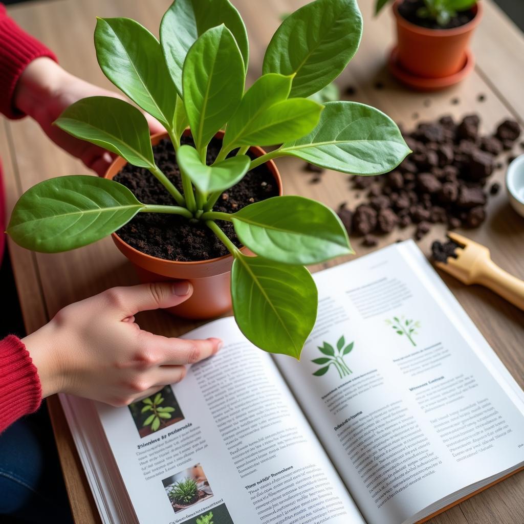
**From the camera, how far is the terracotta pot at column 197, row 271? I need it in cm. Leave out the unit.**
69.5

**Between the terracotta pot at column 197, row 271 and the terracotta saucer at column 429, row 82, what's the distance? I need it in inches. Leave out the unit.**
17.6

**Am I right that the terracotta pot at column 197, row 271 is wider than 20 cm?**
Nope

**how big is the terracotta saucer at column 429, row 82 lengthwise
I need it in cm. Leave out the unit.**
9.5

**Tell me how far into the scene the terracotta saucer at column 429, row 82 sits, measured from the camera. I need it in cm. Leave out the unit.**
98.0

